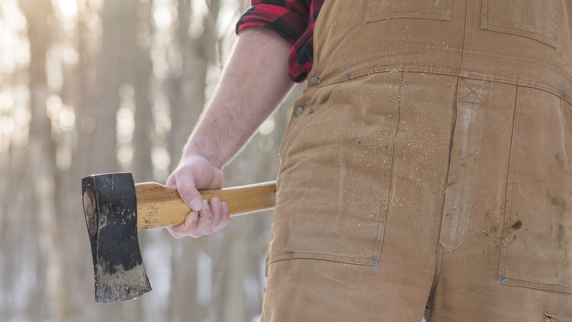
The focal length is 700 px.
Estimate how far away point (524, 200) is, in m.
0.864
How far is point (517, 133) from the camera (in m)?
0.875
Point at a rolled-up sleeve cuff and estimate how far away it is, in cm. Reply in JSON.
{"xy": [274, 20], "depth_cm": 109.0}
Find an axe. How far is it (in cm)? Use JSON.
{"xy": [138, 214], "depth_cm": 97.4}
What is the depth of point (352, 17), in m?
0.959
